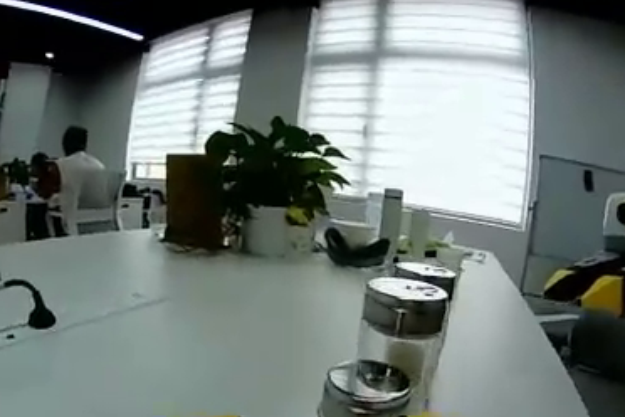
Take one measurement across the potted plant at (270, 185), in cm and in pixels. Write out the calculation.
Actual size ≈ 30.4 cm
Edge pixels: (223, 201), (335, 165)
Size in the image = sqrt((335 - 223)^2 + (201 - 165)^2) = 118 px
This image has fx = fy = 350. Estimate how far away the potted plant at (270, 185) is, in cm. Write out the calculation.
Distance = focal length * actual size / size in the image = 350 * 30.4 / 118 = 90.2 cm
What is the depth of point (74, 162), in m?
1.952
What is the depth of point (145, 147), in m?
3.467
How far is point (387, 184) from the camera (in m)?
2.397
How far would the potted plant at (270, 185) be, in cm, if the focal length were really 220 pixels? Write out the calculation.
Distance = focal length * actual size / size in the image = 220 * 30.4 / 118 = 56.7 cm
